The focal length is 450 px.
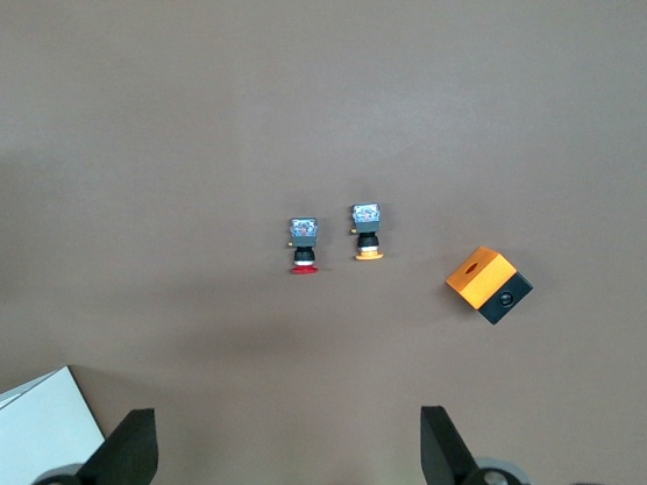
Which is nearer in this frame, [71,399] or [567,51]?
[567,51]

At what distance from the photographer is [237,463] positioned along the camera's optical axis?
696mm

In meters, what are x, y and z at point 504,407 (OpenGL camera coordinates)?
(0.274, -0.250, -0.676)

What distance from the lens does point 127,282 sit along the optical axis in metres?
0.664

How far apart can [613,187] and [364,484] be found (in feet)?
1.883

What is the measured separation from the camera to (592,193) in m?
0.633

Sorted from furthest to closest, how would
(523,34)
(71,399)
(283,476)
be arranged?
(283,476)
(71,399)
(523,34)

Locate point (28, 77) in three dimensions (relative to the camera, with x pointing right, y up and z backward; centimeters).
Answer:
(-41.7, 23.4, -63.0)

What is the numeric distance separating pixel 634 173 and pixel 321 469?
631mm

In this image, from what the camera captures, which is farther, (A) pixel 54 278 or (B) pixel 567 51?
(A) pixel 54 278

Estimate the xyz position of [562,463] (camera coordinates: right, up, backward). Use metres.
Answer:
(0.368, -0.341, -0.684)

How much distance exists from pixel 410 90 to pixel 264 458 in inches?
23.28

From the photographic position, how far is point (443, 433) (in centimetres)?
12.7

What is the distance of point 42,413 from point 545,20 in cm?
85.4

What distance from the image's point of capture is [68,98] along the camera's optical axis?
2.077 feet

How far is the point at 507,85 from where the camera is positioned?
24.35 inches

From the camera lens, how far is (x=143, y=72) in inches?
24.67

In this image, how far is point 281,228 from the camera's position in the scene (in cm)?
64.9

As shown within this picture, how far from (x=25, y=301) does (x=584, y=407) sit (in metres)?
0.861

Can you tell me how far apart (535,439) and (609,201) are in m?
0.369

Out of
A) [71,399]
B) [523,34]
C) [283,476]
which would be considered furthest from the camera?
[283,476]

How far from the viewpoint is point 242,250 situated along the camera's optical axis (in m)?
0.655

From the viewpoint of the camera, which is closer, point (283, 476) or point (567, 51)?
point (567, 51)
